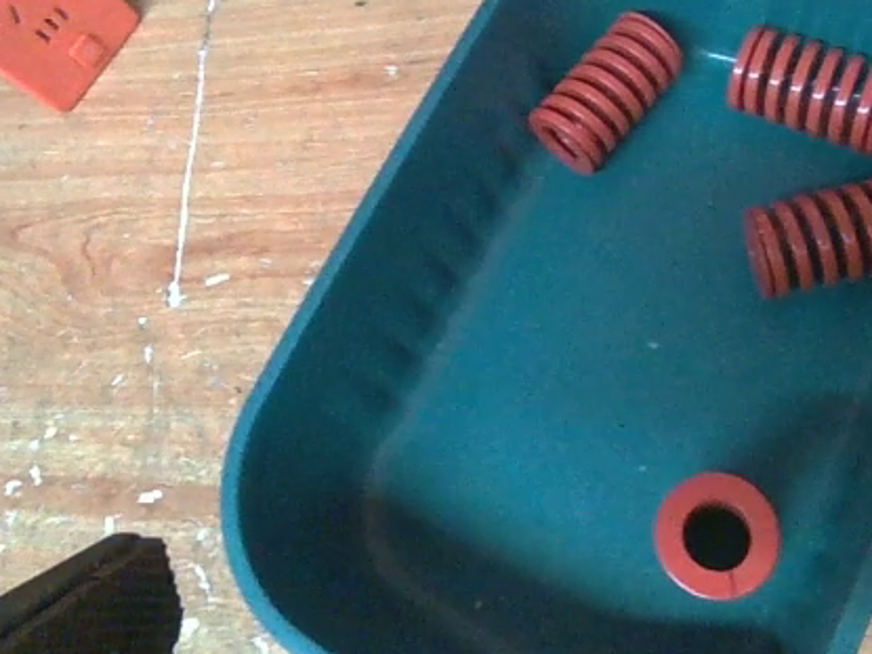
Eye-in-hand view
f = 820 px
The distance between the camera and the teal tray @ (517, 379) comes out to 27.4 cm.
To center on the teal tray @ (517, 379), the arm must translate left.
